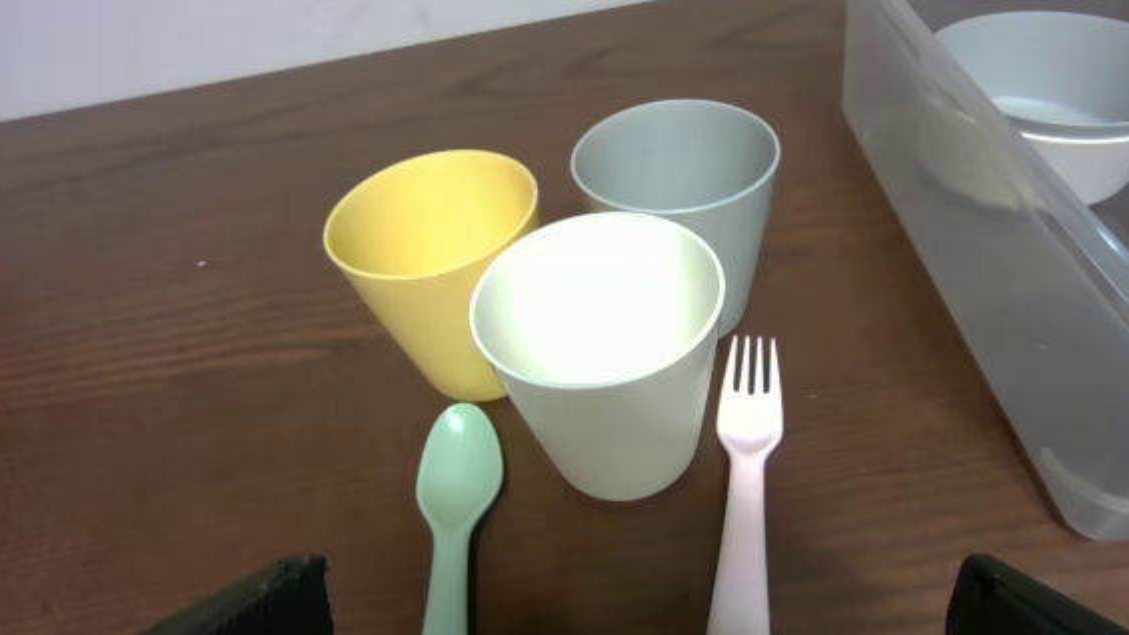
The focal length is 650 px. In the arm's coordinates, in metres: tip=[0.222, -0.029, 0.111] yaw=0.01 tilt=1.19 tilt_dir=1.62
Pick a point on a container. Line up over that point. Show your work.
Container: at (1102, 296)
Going straight down, the gripper lands: below the picture
Gap right in the picture ≈ 0.120 m
Gap up in the picture ≈ 0.085 m
Picture right, in the arm's axes = (cos(yaw), sin(yaw)) = (cos(0.01), sin(0.01)) = (1.000, 0.010)
Picture up, in the arm's axes = (-sin(yaw), cos(yaw)) = (-0.010, 1.000)
Move = gap right × picture right + gap up × picture up = 0.120 × (1.000, 0.010) + 0.085 × (-0.010, 1.000) = (0.119, 0.086) m
Target = tip + move = (0.222, -0.029) + (0.119, 0.086) = (0.341, 0.057) m
Length of the move = √(0.119² + 0.086²) = 0.147 m
Already lined up (within 0.02 m)? 0.147 ≥ 0.02, so no
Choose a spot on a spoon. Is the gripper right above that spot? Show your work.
Spoon: at (458, 478)
Going straight down, the gripper lands: below the picture
Gap right in the picture ≈ -0.076 m
Gap up in the picture ≈ 0.094 m
Picture right, in the arm's axes = (cos(yaw), sin(yaw)) = (cos(0.01), sin(0.01)) = (1.000, 0.010)
Picture up, in the arm's axes = (-sin(yaw), cos(yaw)) = (-0.010, 1.000)
Move = gap right × picture right + gap up × picture up = -0.076 × (1.000, 0.010) + 0.094 × (-0.010, 1.000) = (-0.077, 0.093) m
Target = tip + move = (0.222, -0.029) + (-0.077, 0.093) = (0.145, 0.064) m
Length of the move = √((-0.077)² + 0.093²) = 0.121 m
Lined up (within 0.02 m)? 0.121 ≥ 0.02, so no
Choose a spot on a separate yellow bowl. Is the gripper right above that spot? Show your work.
Separate yellow bowl: at (418, 228)
Going straight down, the gripper lands: below the picture
Gap right in the picture ≈ -0.094 m
Gap up in the picture ≈ 0.182 m
Picture right, in the arm's axes = (cos(yaw), sin(yaw)) = (cos(0.01), sin(0.01)) = (1.000, 0.010)
Picture up, in the arm's axes = (-sin(yaw), cos(yaw)) = (-0.010, 1.000)
Move = gap right × picture right + gap up × picture up = -0.094 × (1.000, 0.010) + 0.182 × (-0.010, 1.000) = (-0.096, 0.181) m
Target = tip + move = (0.222, -0.029) + (-0.096, 0.181) = (0.126, 0.152) m
Length of the move = √((-0.096)² + 0.181²) = 0.205 m
Lined up (within 0.02 m)? 0.205 ≥ 0.02, so no
